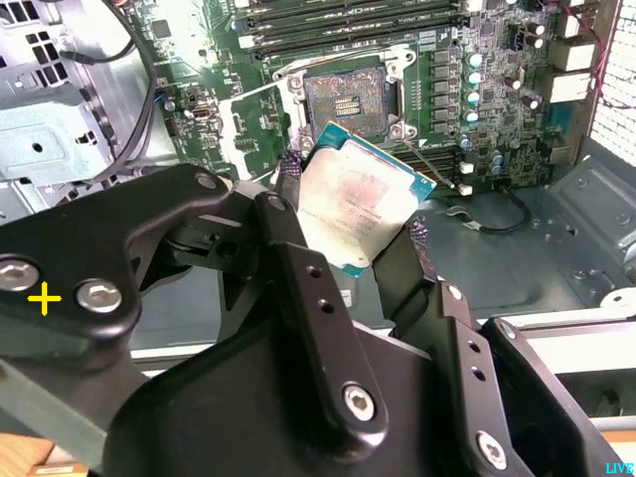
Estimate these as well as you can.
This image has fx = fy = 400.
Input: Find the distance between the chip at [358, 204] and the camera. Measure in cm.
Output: 14.2 cm
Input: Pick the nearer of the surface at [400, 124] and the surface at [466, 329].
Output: the surface at [466, 329]
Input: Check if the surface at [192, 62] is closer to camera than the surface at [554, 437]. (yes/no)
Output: no
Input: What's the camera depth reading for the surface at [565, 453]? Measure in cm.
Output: 8.1 cm
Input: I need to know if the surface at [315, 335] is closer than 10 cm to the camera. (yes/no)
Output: yes
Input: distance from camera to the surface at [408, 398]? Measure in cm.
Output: 7.7 cm
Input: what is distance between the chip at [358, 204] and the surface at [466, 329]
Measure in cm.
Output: 6.0 cm
